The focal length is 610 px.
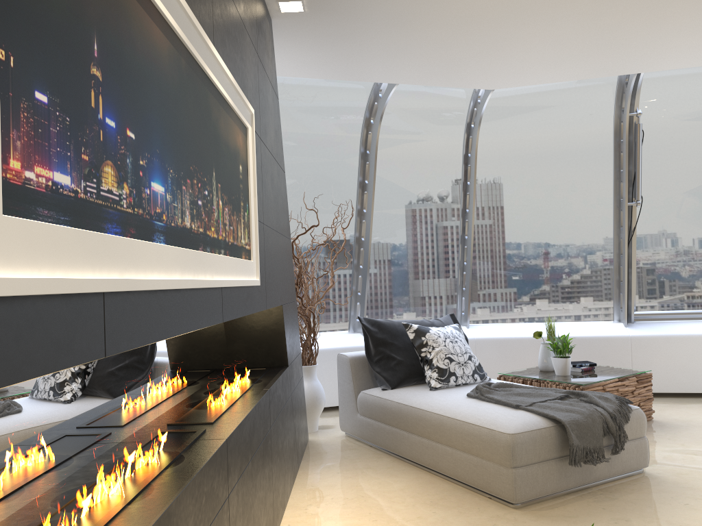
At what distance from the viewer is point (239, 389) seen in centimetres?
308

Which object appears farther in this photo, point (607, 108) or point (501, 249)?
point (501, 249)

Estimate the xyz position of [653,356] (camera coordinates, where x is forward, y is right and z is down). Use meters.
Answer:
(6.09, 3.03, 0.94)

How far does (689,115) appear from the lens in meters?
5.97

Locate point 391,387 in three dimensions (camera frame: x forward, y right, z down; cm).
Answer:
(466, 31, 96)

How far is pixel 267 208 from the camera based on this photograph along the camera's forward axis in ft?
10.6

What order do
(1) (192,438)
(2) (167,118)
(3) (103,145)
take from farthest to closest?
(1) (192,438)
(2) (167,118)
(3) (103,145)

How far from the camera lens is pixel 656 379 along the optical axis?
239 inches

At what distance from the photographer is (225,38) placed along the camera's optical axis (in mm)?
2342

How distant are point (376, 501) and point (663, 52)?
3.81 m

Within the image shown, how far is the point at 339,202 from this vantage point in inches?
246

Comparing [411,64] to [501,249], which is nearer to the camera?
[411,64]

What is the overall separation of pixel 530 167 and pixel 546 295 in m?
1.44

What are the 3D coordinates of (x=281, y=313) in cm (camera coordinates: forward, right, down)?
(371, -42, 31)

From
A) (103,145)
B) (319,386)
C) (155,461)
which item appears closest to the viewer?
(103,145)

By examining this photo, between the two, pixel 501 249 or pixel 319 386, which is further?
pixel 501 249

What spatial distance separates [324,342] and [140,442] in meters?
4.46

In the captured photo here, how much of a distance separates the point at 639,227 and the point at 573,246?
2.24ft

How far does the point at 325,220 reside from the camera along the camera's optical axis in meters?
6.25

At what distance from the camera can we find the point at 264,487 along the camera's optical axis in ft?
9.24

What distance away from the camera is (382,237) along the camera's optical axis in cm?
649

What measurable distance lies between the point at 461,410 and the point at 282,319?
1270 millimetres

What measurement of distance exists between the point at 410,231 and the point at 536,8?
315cm
